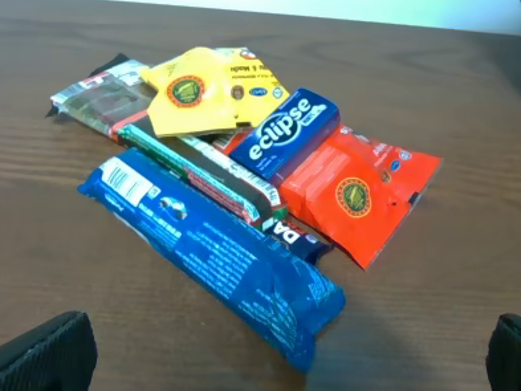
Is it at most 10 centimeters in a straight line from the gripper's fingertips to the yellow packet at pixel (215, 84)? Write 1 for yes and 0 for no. 0
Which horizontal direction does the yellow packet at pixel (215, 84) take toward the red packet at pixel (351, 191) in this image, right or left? Right
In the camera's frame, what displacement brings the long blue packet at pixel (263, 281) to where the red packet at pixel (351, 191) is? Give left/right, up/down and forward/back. 5.7 centimeters right, 4.6 centimeters up, 6.7 centimeters forward
